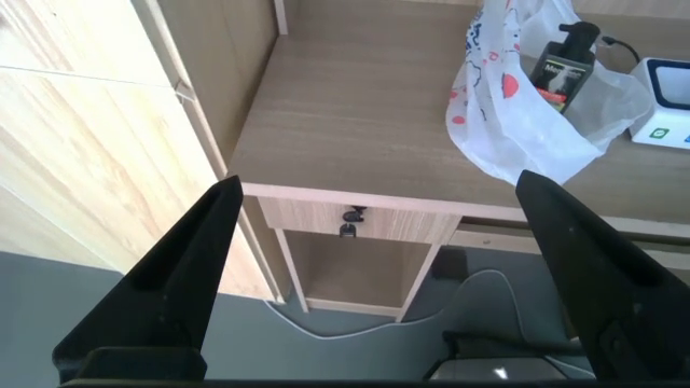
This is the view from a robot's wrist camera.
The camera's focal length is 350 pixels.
- farther from lens, the spot at pixel (x=556, y=125) or the spot at pixel (x=388, y=248): The spot at pixel (x=388, y=248)
- lens-to-spot at pixel (x=465, y=70) distance: 50.2 cm
- lens-to-spot at pixel (x=474, y=163) distance: 42.9 cm
- measured depth of the spot at pixel (x=294, y=188): 44.3 cm
- depth at the spot at pixel (x=425, y=319): 102.9 cm
